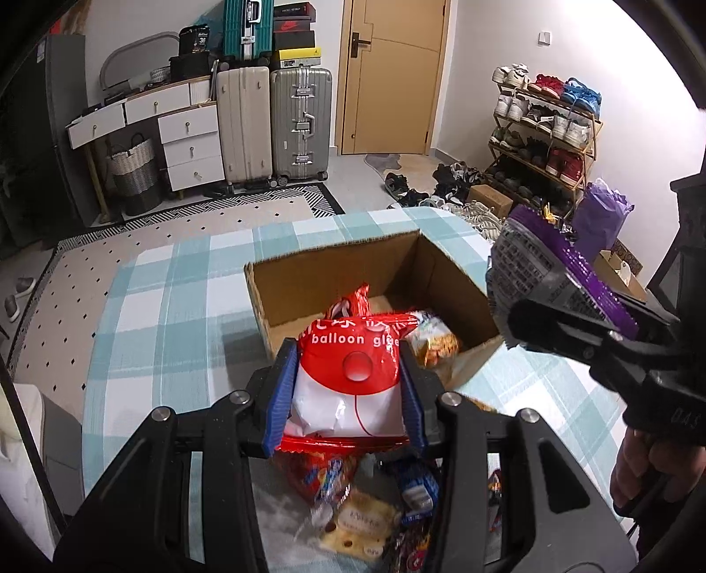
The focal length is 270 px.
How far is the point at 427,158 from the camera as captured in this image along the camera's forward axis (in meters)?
2.301

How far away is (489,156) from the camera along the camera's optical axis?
1.792 meters

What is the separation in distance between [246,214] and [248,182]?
316 millimetres

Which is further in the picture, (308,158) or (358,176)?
(358,176)

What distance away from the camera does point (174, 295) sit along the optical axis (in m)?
0.334

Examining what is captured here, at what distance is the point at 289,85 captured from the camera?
119.1cm

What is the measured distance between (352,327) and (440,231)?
0.436 metres

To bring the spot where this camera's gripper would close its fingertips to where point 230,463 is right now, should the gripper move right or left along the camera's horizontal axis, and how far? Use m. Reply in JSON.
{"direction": "left", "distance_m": 0.027}

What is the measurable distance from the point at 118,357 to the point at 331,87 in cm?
157.6

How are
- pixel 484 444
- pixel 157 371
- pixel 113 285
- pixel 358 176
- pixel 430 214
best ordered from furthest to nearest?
pixel 358 176
pixel 430 214
pixel 113 285
pixel 157 371
pixel 484 444

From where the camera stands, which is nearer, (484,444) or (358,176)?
(484,444)

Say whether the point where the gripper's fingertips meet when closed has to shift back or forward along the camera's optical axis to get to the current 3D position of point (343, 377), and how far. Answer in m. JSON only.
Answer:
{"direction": "back", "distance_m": 0.031}

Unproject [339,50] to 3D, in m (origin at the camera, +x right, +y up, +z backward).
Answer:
(-0.050, 1.673, -1.487)

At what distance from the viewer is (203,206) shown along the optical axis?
4.563 ft

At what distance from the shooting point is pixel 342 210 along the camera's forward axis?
1416 mm

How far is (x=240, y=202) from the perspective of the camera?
142.5cm

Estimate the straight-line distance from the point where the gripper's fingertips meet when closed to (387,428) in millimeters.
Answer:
49

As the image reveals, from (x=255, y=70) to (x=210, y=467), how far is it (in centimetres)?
159.0

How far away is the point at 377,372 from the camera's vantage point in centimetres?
10.1

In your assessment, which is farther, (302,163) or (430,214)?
(302,163)

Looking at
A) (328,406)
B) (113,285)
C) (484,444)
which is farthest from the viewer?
(113,285)

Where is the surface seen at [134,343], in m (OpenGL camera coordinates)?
(-0.276, -0.087, -0.266)

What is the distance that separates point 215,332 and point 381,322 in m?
0.257

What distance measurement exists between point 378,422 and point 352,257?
0.206 metres

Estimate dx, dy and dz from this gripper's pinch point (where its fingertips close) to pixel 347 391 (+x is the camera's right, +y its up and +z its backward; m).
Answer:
(0.001, -0.009, 0.034)

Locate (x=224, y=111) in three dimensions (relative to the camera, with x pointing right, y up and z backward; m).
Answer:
(-0.659, 0.893, -1.167)

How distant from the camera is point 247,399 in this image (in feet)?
0.244
